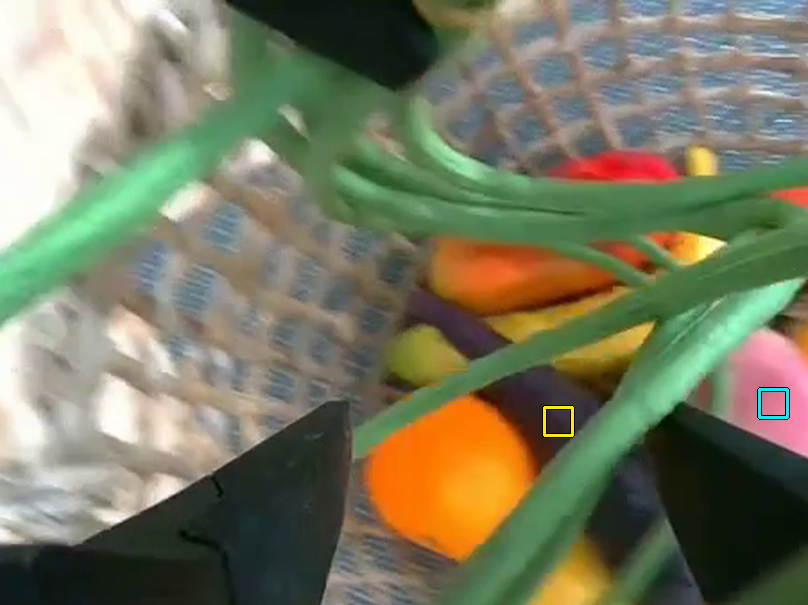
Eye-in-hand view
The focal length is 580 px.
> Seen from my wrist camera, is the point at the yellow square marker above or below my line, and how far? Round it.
6 cm down.
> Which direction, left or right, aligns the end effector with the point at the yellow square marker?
Right.
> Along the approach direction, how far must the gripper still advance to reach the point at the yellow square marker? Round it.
Around 10 cm.
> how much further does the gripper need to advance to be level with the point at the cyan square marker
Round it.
Around 9 cm.
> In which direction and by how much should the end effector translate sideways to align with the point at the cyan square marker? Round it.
10 cm right.
